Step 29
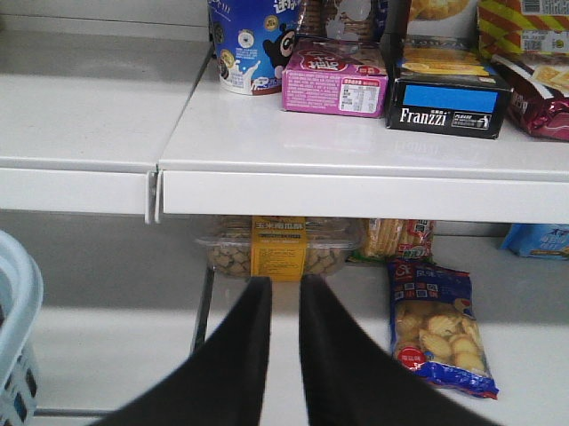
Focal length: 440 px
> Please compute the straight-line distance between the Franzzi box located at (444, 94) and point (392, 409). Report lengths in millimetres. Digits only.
302
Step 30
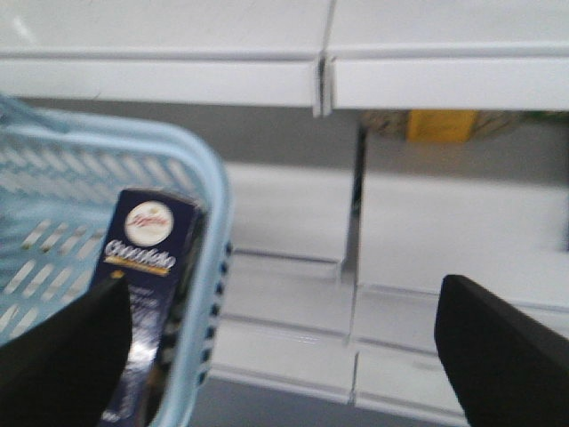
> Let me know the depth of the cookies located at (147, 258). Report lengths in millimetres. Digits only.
225
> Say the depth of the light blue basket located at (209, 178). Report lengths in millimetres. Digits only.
253
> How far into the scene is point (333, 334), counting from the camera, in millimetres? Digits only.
581
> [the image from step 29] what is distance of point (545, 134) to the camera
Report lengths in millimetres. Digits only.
340
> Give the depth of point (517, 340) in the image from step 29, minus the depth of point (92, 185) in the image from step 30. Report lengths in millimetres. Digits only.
228
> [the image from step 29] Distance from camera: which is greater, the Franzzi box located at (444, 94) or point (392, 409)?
Franzzi box located at (444, 94)
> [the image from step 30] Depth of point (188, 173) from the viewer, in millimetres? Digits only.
276
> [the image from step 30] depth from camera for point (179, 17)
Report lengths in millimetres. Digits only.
299
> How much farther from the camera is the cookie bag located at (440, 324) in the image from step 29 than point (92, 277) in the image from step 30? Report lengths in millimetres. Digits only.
321
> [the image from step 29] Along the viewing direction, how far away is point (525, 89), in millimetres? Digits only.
349
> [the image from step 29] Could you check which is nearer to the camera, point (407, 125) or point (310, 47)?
point (407, 125)
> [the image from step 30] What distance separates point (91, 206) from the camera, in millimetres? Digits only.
386
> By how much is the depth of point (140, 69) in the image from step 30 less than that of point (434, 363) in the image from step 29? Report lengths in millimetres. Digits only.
222
